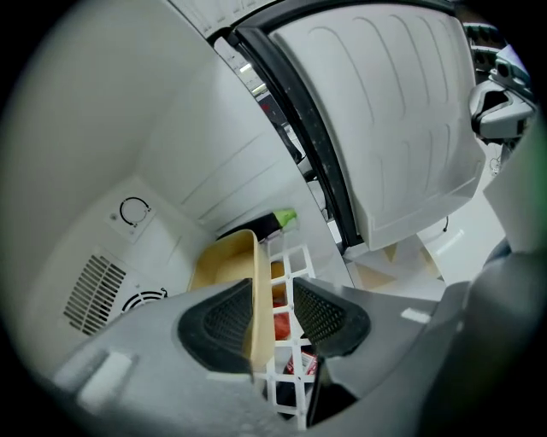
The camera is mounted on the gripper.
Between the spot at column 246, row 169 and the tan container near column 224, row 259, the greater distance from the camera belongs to the tan container near column 224, row 259.
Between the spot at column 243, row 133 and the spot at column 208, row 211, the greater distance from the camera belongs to the spot at column 208, row 211.
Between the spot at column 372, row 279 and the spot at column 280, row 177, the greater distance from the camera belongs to the spot at column 372, row 279.
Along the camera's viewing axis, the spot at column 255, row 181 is eighteen centimetres out.
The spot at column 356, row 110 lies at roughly twelve centimetres from the camera.
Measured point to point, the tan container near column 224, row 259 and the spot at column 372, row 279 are thirty-four centimetres apart.
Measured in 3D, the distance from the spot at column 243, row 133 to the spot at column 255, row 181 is seven centimetres.
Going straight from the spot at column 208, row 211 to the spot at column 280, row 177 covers thirteen centimetres.
